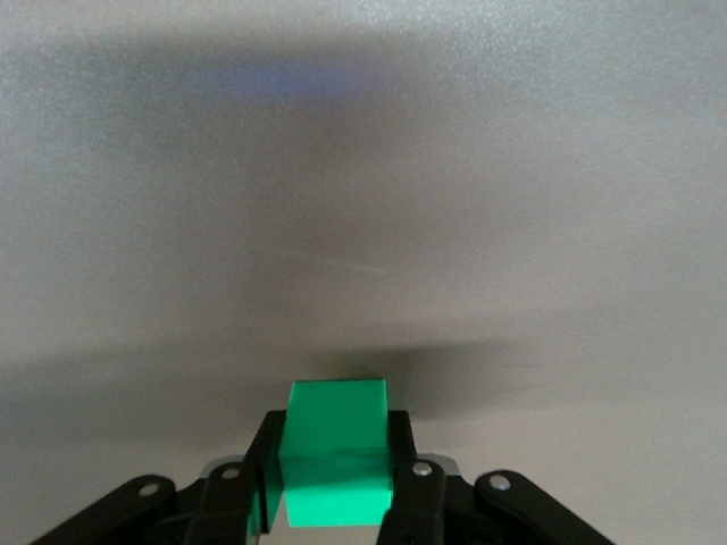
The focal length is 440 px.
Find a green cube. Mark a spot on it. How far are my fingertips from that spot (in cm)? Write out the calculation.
Where the fingertips would meet: pixel (337, 434), depth ≈ 16.4 cm
Green cube: pixel (334, 447), depth ≈ 13.3 cm
Forward = object depth - fingertip depth = 13.3 - 16.4 = -3.1 cm
Right of the fingertips ≈ 0.1 cm
Down from the fingertips ≈ -0.7 cm
Straight-line distance = sqrt(forward^2 + right^2 + down^2) = sqrt((-3.1)^2 + 0.1^2 + (-0.7)^2) = 3.2 cm
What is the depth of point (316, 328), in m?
0.157
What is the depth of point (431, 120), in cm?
12.8
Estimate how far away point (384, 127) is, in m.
0.128
